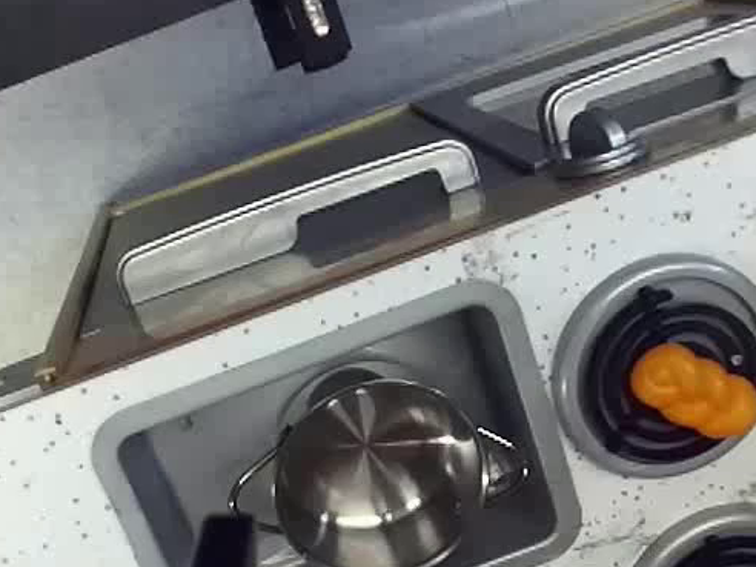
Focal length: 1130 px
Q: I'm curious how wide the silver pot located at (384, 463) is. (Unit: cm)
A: Around 12.8 cm, I'd say.
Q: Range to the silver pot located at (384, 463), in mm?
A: It's 682 mm away.
